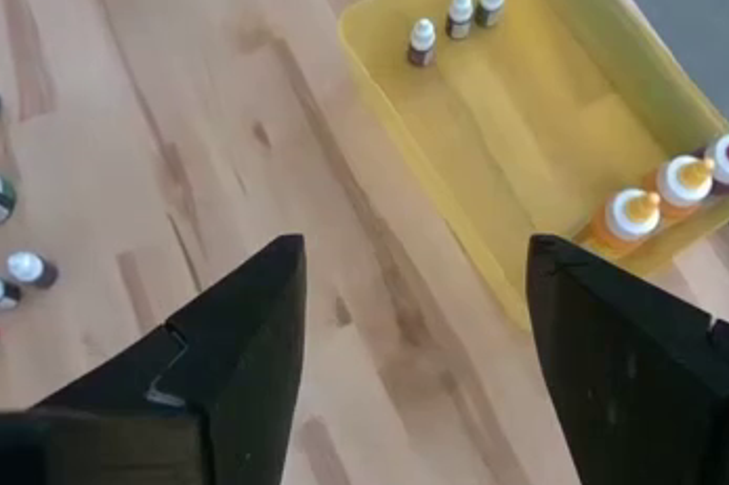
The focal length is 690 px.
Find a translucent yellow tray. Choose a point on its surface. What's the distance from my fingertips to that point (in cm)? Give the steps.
Where the fingertips would meet: pixel (432, 270), depth ≈ 10.9 cm
Translucent yellow tray: pixel (553, 106), depth ≈ 52.1 cm
Ahead = object depth − fingertip depth = 52.1 − 10.9 = 41.2 cm
Right of the fingertips ≈ 13.2 cm
Down from the fingertips ≈ -5.5 cm
Straight-line distance = √(ahead² + right² + down²) = √(41.2² + 13.2² + (-5.5)²) = 43.6 cm
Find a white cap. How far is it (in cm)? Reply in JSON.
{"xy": [423, 32], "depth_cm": 49.7}
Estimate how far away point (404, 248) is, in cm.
48.0
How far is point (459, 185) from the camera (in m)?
0.498
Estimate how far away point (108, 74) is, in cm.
52.8
